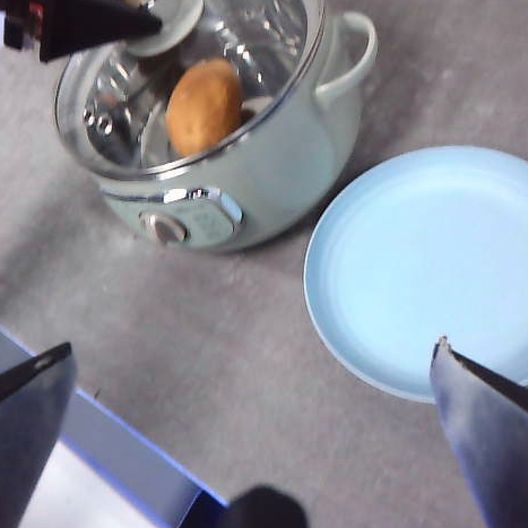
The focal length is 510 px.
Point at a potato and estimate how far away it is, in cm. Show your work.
Location: (204, 105)
Edges: (166, 127), (240, 83)
Size in pixels = sqrt((240 - 166)^2 + (127 - 83)^2) = 86 px
Actual size: about 7.5 cm
Depth = focal length * actual size / size in pixels = 510 * 7.5 / 86 = 44.5 cm
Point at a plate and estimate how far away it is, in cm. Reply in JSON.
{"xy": [450, 266], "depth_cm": 38.9}
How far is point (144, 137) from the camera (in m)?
0.481
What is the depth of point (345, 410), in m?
0.378
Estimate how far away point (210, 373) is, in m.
0.431
